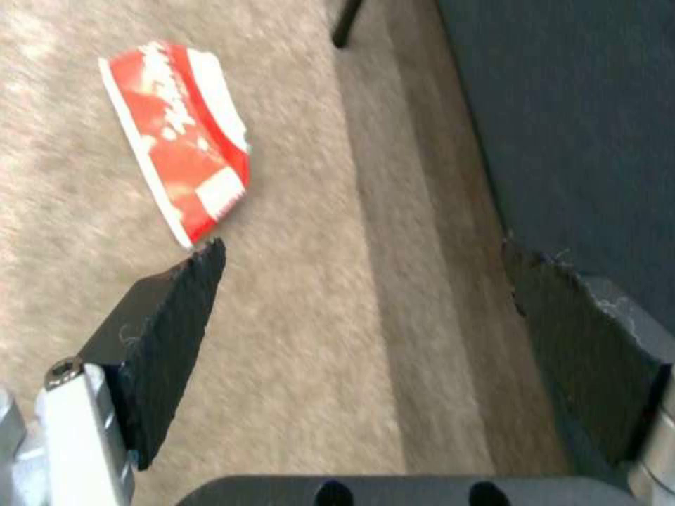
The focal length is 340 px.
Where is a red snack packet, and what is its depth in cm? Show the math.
Pixel: (183, 127)
Opposite edges: (135, 157), (237, 113)
Span in the image = √((237 − 135)² + (157 − 113)²) = 111 px
Actual span ≈ 10.2 cm
Distance = focal length × actual span ÷ span in the image = 340 × 10.2 ÷ 111 = 31.2 cm
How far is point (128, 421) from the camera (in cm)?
6.9
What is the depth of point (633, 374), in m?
0.07
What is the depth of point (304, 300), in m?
0.36
